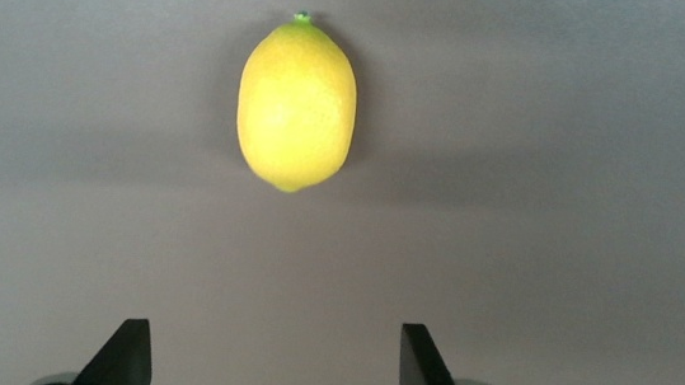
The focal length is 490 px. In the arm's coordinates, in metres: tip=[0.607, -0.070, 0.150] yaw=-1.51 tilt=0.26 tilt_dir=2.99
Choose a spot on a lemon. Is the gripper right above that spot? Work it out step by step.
Lemon: pixel (298, 84)
Going straight down, the gripper lands at: (303, 183)
Error right in the image ≈ 0.003 m
Error up in the image ≈ 0.072 m
Image right, in the arm's axes = (cos(yaw), sin(yaw)) = (cos(-1.51), sin(-1.51)) = (0.061, -0.998)
Image up, in the arm's axes = (-sin(yaw), cos(yaw)) = (0.998, 0.061)
Move = error right * image right + error up * image up = 0.003 * (0.061, -0.998) + 0.072 * (0.998, 0.061) = (0.072, 0.001) m
Target = tip + move = (0.607, -0.070) + (0.072, 0.001) = (0.679, -0.069) m
Distance to move = sqrt(0.072^2 + 0.001^2) = 0.072 m
Lined up (within 0.02 m)? 0.072 >= 0.02, so no
